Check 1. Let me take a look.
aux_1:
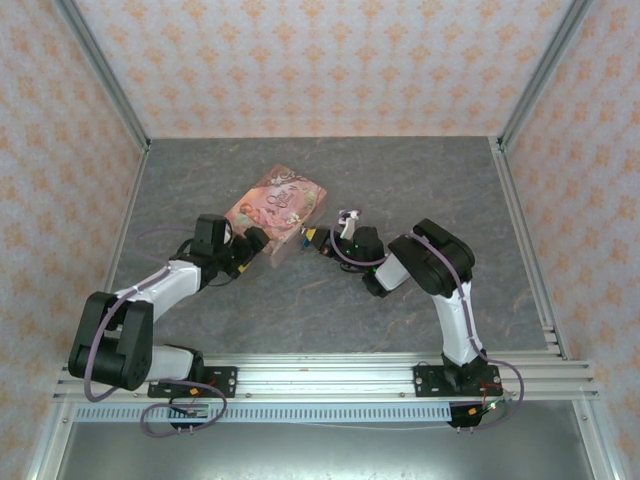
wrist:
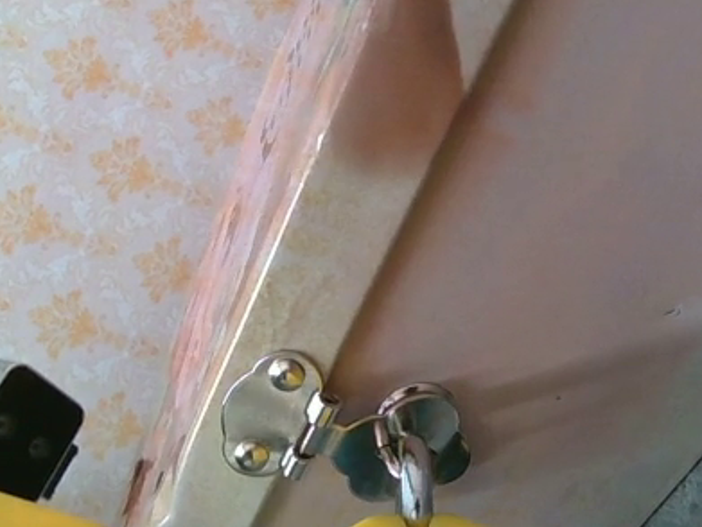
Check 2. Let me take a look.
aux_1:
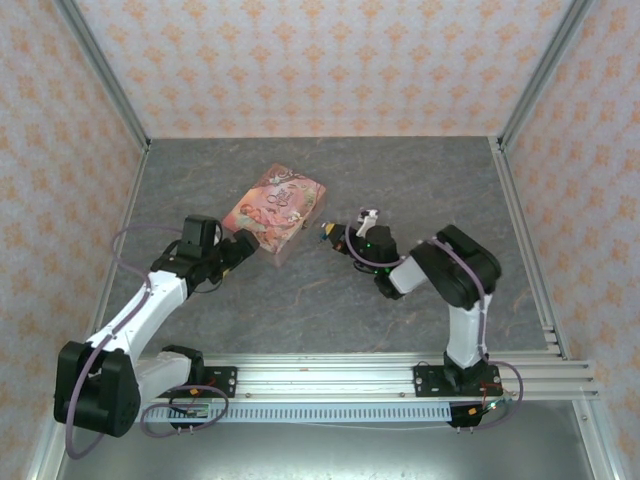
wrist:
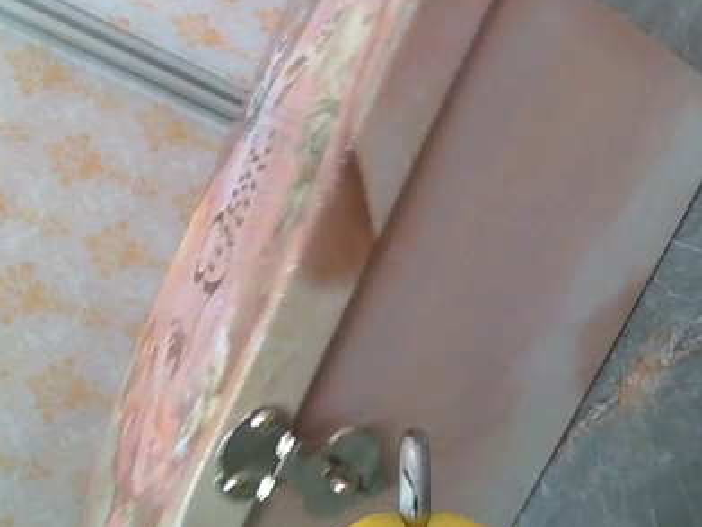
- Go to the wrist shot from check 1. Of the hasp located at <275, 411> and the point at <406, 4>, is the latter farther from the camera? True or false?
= false
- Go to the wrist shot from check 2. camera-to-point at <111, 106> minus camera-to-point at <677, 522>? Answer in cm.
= 60.3
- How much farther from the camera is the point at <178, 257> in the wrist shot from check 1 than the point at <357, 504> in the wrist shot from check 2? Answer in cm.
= 48.4
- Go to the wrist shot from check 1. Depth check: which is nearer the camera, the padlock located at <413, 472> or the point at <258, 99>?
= padlock located at <413, 472>
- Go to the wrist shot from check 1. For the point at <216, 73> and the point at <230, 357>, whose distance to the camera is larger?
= point at <216, 73>
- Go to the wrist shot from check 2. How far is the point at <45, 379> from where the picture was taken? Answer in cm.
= 65.5
